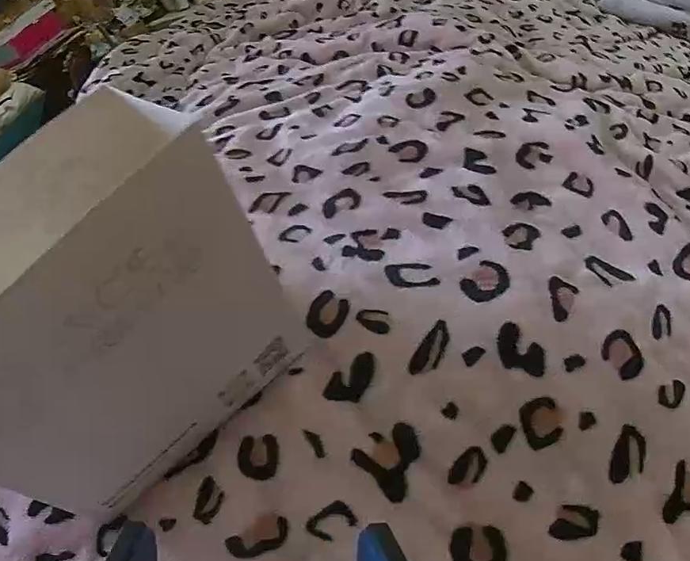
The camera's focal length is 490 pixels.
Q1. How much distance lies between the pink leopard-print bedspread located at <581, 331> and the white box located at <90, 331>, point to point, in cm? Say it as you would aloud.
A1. twenty-nine centimetres

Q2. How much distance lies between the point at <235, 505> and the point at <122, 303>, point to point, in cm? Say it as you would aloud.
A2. fifteen centimetres

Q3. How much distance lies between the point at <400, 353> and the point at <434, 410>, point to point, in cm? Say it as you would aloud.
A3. five centimetres

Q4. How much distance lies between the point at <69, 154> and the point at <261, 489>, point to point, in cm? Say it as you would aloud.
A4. twenty-three centimetres

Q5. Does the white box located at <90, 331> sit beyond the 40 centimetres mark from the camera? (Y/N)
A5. N

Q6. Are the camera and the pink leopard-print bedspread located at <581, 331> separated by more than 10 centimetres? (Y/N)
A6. Y

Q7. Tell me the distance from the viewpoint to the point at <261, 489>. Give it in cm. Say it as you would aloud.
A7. twenty-seven centimetres

